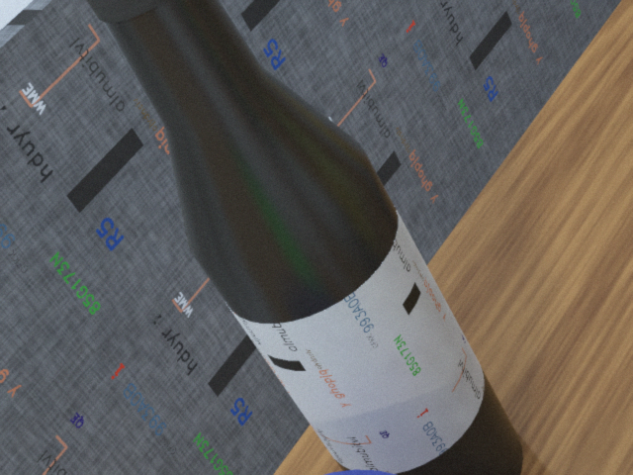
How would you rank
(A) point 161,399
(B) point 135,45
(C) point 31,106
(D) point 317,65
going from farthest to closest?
(D) point 317,65, (A) point 161,399, (C) point 31,106, (B) point 135,45

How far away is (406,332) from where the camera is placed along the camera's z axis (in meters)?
0.361

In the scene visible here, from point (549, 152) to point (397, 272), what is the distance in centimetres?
21.2

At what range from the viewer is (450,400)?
1.252 ft

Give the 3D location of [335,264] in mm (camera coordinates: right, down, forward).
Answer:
(5, 8, 338)

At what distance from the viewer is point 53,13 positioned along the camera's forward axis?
67.7cm

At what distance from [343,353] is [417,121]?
57.8 cm

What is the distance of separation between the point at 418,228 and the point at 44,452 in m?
0.356

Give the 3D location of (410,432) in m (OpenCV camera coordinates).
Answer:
(0.030, 0.062, 0.379)

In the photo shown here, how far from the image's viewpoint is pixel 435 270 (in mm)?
519

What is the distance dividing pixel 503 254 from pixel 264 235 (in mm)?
200

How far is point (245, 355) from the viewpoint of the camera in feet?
2.685

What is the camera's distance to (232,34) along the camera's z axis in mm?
319

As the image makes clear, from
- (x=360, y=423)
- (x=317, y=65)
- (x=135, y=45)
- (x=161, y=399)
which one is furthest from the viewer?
(x=317, y=65)

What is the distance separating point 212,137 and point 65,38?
1.279 feet

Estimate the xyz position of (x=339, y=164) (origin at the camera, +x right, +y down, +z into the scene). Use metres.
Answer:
(0.007, -0.021, 0.337)

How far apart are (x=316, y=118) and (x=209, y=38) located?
1.73 inches

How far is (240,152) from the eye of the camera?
0.323 meters

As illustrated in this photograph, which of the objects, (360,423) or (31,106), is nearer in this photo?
(360,423)

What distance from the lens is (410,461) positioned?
0.386 meters

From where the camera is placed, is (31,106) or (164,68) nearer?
(164,68)

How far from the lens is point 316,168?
33.1 centimetres

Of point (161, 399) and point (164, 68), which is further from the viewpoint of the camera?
point (161, 399)
